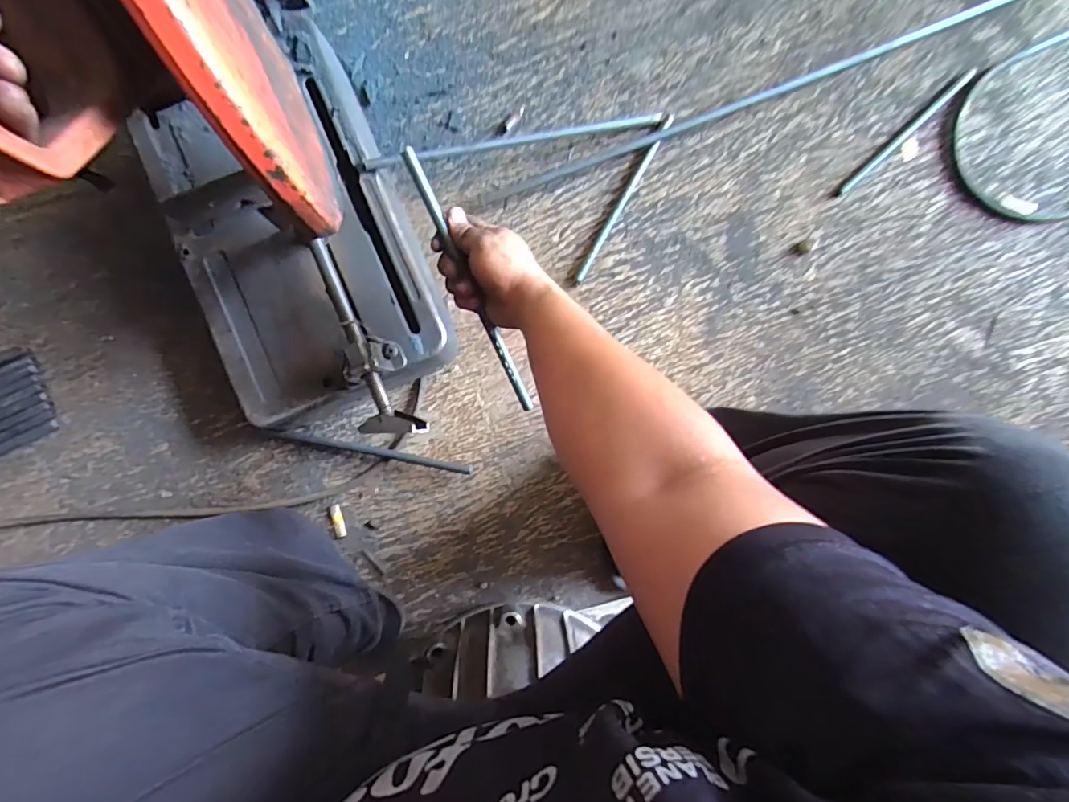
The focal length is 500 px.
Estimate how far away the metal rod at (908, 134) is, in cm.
68.3
